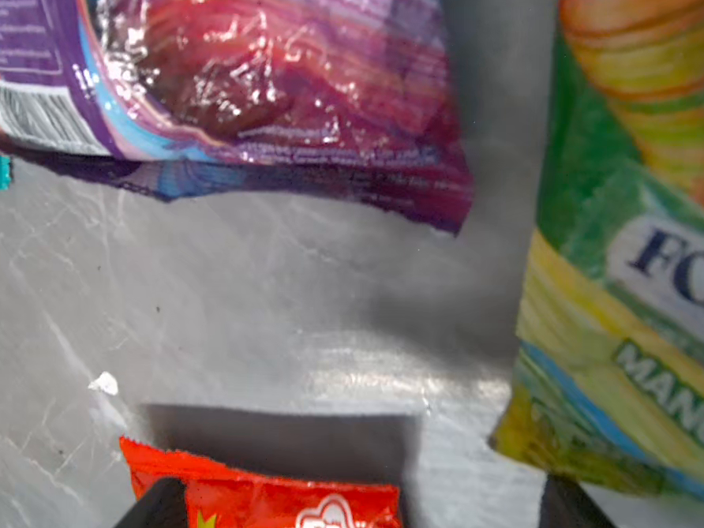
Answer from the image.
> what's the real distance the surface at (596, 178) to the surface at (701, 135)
0.013 m
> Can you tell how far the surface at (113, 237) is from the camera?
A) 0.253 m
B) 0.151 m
B)
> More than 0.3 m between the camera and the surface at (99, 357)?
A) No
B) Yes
A)
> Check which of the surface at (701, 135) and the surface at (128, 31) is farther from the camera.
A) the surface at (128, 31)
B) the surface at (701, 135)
A)
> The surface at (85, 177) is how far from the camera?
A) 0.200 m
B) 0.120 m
B)
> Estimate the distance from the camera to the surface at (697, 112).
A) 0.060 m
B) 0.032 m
A)
